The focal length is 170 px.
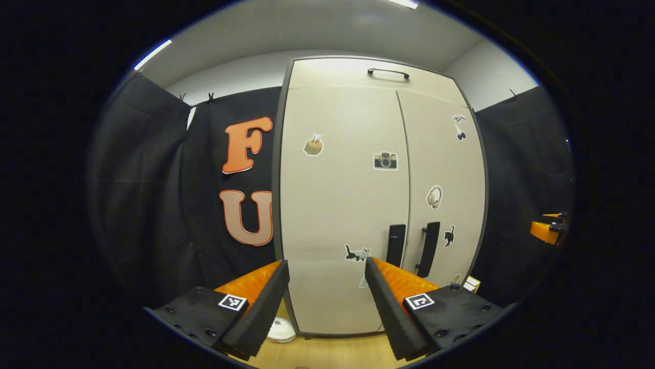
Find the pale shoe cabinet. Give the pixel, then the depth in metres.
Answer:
[343,205], 0.308 metres

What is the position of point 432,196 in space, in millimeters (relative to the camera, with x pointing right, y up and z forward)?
(227, -25, 299)

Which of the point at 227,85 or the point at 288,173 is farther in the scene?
the point at 227,85

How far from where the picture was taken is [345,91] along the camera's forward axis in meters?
0.34

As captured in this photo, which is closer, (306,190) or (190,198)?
(306,190)

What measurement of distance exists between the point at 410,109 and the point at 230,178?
2.782ft

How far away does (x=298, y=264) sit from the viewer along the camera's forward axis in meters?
0.30

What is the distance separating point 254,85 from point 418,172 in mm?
1232

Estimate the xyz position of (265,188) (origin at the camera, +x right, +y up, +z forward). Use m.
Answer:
(-0.301, -0.011, 0.761)

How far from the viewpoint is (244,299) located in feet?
0.21

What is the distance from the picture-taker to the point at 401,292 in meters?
0.08

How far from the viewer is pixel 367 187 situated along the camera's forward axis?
0.31 m

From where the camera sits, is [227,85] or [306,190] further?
[227,85]

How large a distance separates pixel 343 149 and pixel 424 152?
18.3 centimetres

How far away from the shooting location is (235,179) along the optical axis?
755 millimetres

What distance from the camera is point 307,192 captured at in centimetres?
31.4

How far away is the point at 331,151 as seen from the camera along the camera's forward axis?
319 mm

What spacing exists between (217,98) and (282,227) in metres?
1.16
